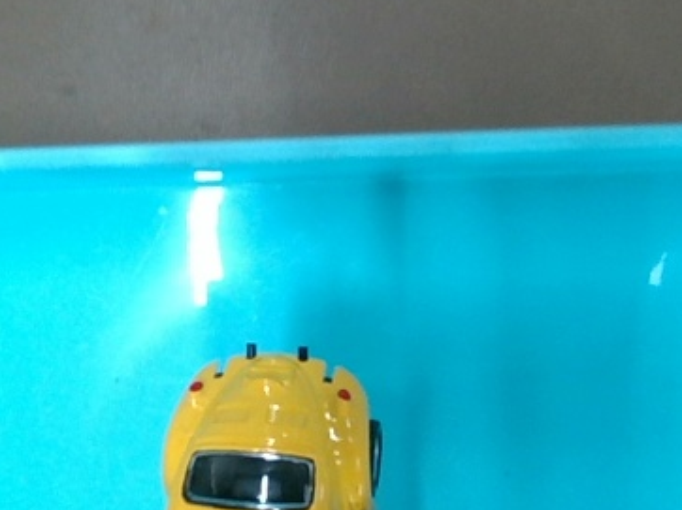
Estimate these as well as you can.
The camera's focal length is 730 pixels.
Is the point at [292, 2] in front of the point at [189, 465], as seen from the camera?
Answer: no
